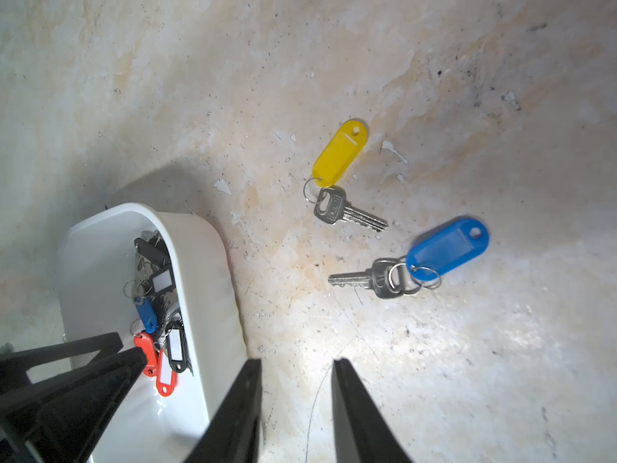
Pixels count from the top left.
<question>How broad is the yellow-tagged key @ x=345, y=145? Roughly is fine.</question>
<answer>Looks like 2 centimeters.</answer>
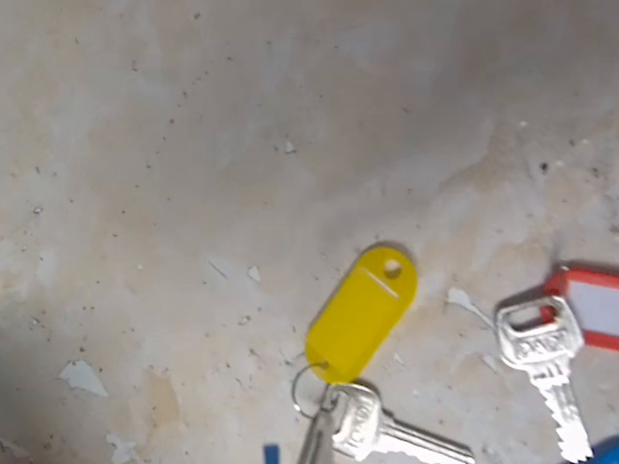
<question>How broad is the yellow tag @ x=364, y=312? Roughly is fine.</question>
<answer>Looks like 2 centimeters.</answer>
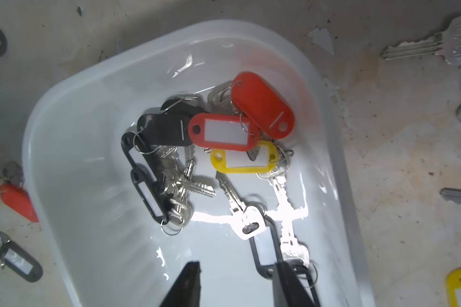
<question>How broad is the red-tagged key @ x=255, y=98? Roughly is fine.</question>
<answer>Looks like 2 centimeters.</answer>
